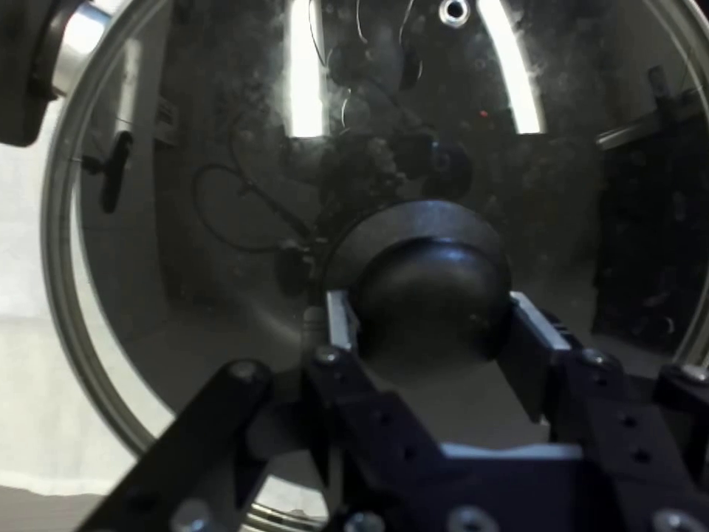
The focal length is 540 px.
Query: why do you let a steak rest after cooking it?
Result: so it keeps its juices
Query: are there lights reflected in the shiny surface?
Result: yes, there are
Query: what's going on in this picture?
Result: a black robot gripper is positioned around the round black knob of a glass pot lid with a metal rim.
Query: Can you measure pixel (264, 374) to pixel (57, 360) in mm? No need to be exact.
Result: 280
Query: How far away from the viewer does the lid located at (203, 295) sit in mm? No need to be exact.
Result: 204
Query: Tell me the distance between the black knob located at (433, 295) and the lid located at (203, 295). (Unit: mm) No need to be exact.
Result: 94
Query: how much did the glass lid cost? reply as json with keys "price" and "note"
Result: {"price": null, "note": "can't tell the price from the photo"}
